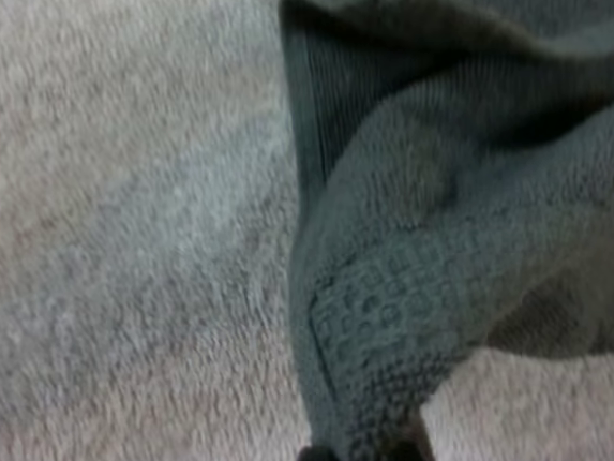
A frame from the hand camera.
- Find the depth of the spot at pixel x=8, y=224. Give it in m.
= 0.202
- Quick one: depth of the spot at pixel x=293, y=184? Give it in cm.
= 20.3
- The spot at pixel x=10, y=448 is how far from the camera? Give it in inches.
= 7.7
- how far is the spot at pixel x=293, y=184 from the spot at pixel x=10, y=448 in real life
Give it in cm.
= 11.5
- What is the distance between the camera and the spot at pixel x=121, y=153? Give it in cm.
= 20.5
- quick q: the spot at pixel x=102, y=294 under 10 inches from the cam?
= Yes
